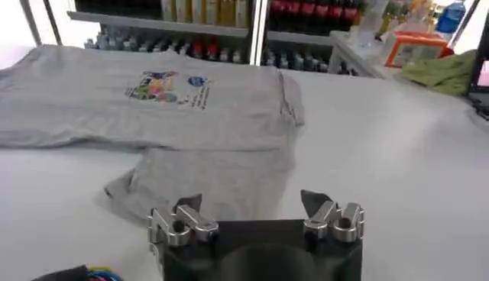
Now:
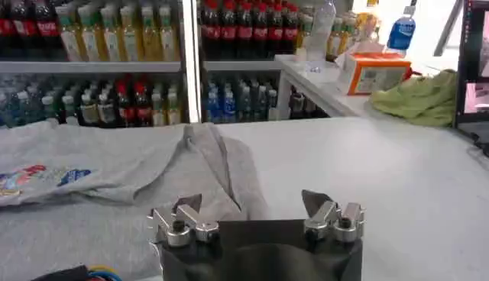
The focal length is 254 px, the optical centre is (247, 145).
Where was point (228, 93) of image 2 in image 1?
[284, 62]
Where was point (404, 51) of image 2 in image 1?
[450, 34]
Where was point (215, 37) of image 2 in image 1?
[280, 9]
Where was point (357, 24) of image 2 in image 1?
[410, 7]
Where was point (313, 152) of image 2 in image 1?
[343, 92]
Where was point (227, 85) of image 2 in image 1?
[284, 55]
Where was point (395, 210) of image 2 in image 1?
[386, 125]
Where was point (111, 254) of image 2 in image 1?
[222, 110]
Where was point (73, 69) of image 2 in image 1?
[163, 26]
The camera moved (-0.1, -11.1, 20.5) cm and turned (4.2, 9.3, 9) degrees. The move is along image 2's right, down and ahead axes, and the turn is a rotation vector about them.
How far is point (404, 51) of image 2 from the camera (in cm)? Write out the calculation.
Same point in image 1: (450, 34)
Lens distortion: small
Corrected for the turn = (450, 34) rotated by (-4.2, -9.3, -9) degrees = (370, 42)
Disparity in x = 370 - 404 = -34 px
Pixels from centre = 370 - 247 = 123 px
Depth = (focal length · move right - pixels from centre · move ahead) / disparity = (254 · (-0.1) - 123 · 20.5) / (-34) = (-25.4 - 2521.5) / (-34) = -2546.9 / (-34) = 74.9 cm
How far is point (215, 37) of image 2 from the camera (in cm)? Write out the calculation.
Same point in image 1: (280, 9)
Lens distortion: small
Corrected for the turn = (280, 9) rotated by (-4.2, -9.3, -9) degrees = (219, 32)
Disparity in y = 32 - 37 = -5 px, too small to triangulate
Depth ≈ 106.8 cm
